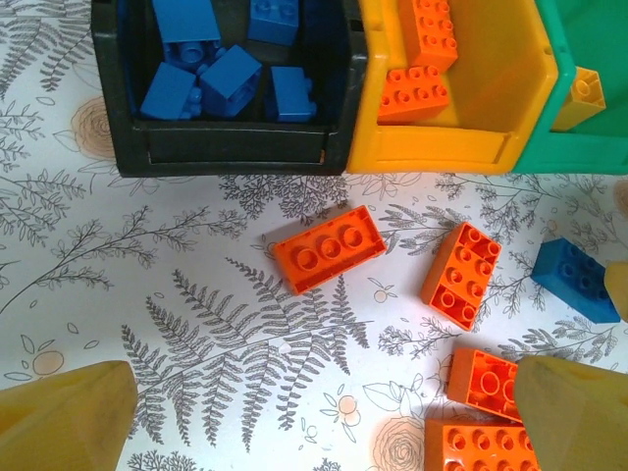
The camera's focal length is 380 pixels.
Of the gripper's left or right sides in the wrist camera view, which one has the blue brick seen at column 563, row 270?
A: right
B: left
A
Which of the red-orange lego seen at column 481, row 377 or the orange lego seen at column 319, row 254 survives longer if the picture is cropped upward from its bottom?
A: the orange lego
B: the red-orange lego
A
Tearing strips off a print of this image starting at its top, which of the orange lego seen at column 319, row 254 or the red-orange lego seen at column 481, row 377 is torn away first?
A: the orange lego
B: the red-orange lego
A
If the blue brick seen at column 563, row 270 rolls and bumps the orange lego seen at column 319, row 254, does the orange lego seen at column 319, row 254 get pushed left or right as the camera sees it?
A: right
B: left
B
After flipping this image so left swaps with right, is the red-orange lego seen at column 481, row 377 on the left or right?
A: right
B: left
B
